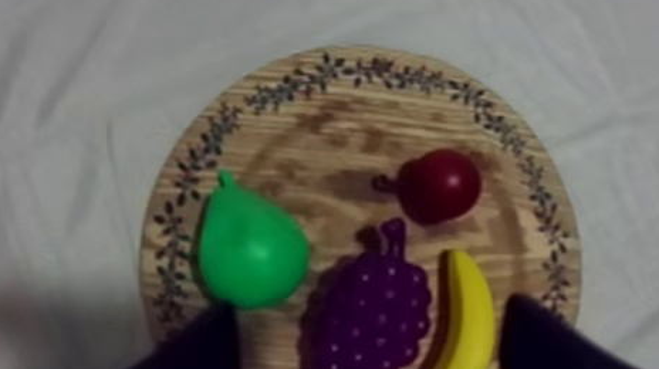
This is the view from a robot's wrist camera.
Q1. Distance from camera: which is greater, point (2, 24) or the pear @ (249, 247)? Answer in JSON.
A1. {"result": "point (2, 24)"}

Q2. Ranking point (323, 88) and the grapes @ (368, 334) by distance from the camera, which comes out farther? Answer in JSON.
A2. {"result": "point (323, 88)"}

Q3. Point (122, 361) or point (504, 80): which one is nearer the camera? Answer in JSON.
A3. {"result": "point (122, 361)"}

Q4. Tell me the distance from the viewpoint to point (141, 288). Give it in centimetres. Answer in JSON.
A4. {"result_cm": 35.5}

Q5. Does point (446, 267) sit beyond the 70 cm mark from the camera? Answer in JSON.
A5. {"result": false}

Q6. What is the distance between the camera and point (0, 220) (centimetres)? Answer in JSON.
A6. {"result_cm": 35.2}

